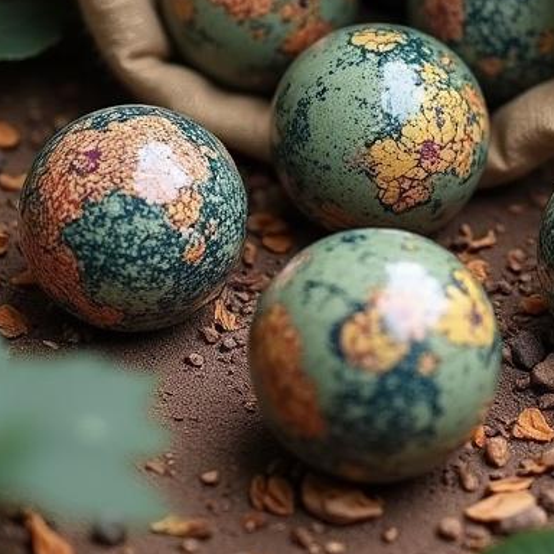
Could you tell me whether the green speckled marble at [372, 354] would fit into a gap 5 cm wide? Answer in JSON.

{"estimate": true}

